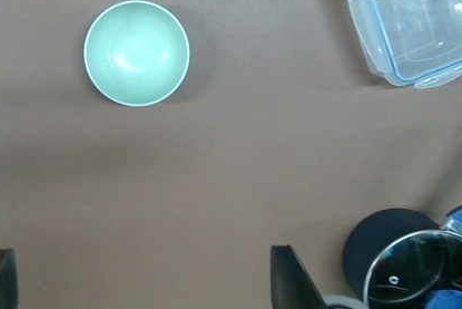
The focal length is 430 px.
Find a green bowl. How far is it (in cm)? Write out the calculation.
Pixel: (138, 54)
Opposite edges: (99, 16), (174, 91)
Size in the image = √((174 - 99)² + (91 - 16)²) = 106 px
Real size ≈ 13.9 cm
Depth = focal length × real size / size in the image = 430 × 13.9 / 106 = 56.4 cm
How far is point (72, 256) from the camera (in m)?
0.65
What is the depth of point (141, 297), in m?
0.66
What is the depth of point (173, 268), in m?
0.66
